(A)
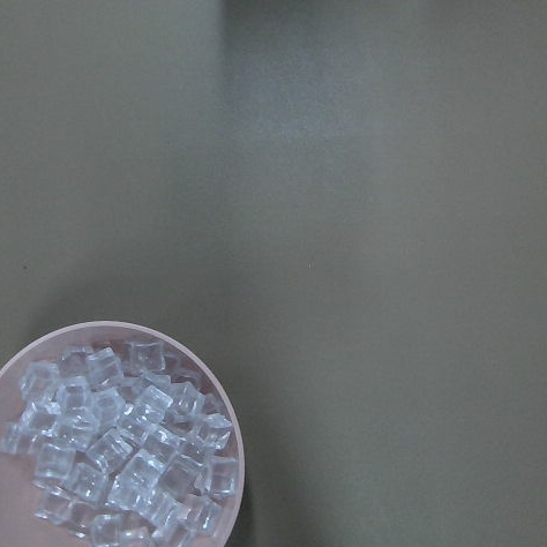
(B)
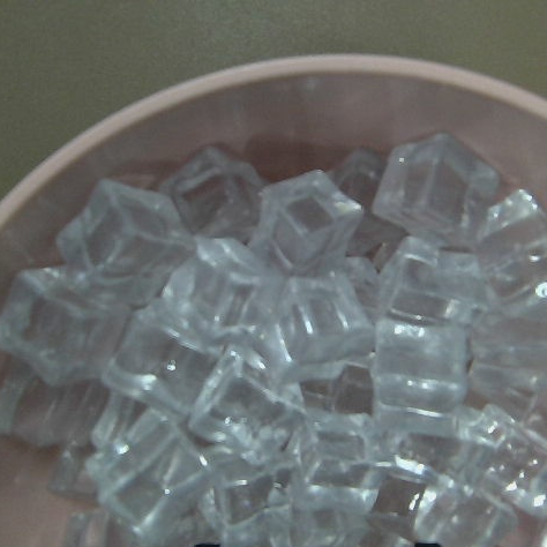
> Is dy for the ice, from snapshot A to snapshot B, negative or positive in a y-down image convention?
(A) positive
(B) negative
B
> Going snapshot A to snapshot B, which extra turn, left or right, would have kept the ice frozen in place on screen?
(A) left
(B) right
B
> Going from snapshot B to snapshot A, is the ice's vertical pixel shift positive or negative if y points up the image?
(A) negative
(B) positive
A
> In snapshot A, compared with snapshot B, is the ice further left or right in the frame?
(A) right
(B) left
B
